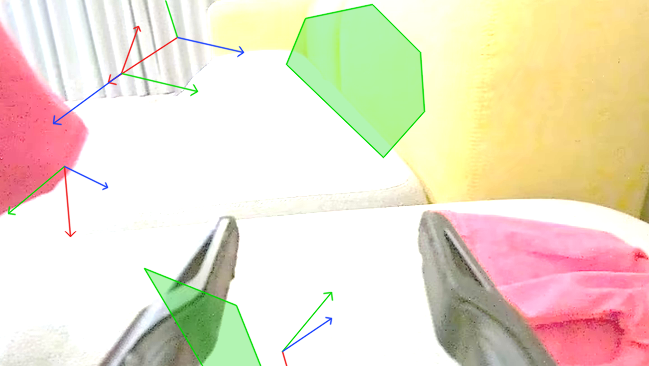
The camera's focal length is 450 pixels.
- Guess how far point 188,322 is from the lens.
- The depth at point 188,322 is 76 millimeters.
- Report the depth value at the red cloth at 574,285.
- In camera coordinates, the red cloth at 574,285 has a depth of 268 millimeters.
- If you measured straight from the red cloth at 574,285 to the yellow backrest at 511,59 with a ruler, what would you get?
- As the crow flies, the red cloth at 574,285 to the yellow backrest at 511,59 is 385 millimeters.
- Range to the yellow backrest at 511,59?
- The estimated depth of the yellow backrest at 511,59 from the camera is 572 millimeters.
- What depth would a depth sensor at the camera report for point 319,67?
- In camera coordinates, point 319,67 has a depth of 2088 millimeters.
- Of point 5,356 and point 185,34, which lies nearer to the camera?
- Point 5,356 and point 185,34 differ in depth, and the closer of them is point 5,356.
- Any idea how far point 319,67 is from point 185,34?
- The distance of point 319,67 from point 185,34 is about 1911 millimeters.
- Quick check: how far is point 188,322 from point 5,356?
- Going straight from point 188,322 to point 5,356 covers 293 millimeters.
